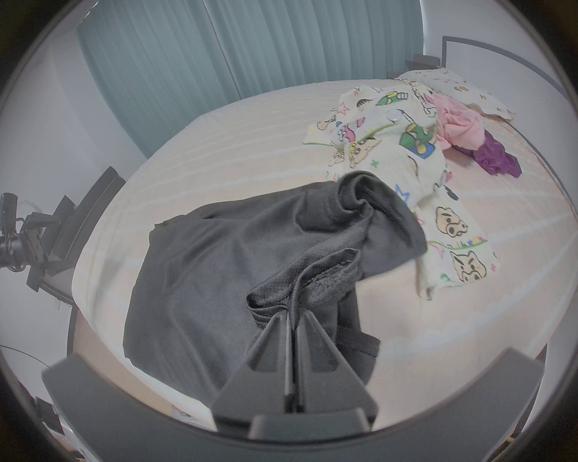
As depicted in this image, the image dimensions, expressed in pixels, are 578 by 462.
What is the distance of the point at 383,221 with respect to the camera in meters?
0.10

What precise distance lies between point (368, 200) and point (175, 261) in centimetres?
18.7

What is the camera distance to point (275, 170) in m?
0.24

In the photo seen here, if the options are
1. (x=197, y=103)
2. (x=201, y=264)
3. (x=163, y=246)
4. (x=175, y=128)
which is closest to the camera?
(x=201, y=264)

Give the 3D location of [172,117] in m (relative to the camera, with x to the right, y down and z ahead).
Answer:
(-1.289, -1.263, 1.234)

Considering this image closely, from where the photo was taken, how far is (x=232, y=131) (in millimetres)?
430

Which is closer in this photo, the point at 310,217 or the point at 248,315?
the point at 248,315

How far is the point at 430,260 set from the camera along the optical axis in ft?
0.33

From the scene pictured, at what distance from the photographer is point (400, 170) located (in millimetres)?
119

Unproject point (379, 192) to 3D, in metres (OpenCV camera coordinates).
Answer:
(0.064, -0.028, 0.099)

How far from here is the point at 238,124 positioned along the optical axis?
46.6cm

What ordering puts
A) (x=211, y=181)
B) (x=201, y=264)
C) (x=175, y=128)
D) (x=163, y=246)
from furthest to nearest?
(x=175, y=128) > (x=211, y=181) > (x=163, y=246) > (x=201, y=264)

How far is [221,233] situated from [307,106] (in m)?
0.52

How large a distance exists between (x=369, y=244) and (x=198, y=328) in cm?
14.6

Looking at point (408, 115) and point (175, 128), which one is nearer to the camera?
point (408, 115)

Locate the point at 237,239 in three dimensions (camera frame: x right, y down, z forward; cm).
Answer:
(-4.4, 0.7, 13.1)

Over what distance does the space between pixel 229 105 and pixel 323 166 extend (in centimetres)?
113.6

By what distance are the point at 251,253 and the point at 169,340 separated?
0.383ft

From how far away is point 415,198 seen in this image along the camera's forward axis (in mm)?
119

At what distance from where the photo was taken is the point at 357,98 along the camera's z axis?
0.689 feet

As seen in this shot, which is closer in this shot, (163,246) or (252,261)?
(252,261)

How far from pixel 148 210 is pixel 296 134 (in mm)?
386

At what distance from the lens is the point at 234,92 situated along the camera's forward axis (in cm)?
109.4
